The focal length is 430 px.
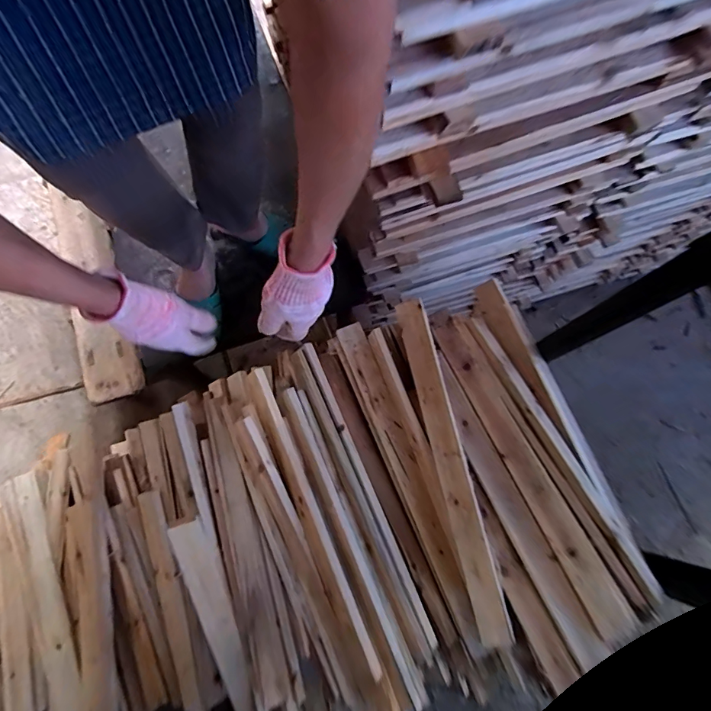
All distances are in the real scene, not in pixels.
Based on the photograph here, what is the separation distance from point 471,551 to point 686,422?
1349 mm

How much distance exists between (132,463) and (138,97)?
614mm

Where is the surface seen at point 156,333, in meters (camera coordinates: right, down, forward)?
(-0.230, -0.025, 0.496)

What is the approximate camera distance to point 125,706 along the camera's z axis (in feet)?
2.430

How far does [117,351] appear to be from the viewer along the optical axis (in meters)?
1.127

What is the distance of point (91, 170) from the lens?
49.5 centimetres

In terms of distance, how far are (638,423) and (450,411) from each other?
125.5 centimetres

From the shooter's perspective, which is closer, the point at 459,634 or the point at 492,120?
the point at 492,120

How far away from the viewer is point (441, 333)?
2.233ft

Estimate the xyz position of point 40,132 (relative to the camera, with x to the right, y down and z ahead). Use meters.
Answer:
(-0.327, -0.232, 0.448)

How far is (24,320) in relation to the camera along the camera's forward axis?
1.565 metres

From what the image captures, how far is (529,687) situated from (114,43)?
1.812 metres

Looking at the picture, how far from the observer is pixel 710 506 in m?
1.437

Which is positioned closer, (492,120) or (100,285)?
(100,285)

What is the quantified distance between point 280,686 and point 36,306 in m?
1.532

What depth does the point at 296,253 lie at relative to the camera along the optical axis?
42.6cm

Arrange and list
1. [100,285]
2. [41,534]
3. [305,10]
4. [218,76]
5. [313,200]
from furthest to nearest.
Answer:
[41,534]
[218,76]
[100,285]
[313,200]
[305,10]

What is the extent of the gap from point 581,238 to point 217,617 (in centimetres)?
106.5

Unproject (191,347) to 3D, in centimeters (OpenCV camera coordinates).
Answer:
(-21.3, -1.0, 56.1)

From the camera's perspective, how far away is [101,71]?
1.486ft

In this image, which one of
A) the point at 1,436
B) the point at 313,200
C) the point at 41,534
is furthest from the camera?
the point at 1,436

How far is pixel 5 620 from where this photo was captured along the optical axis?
83.6 centimetres

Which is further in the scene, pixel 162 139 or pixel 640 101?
pixel 162 139
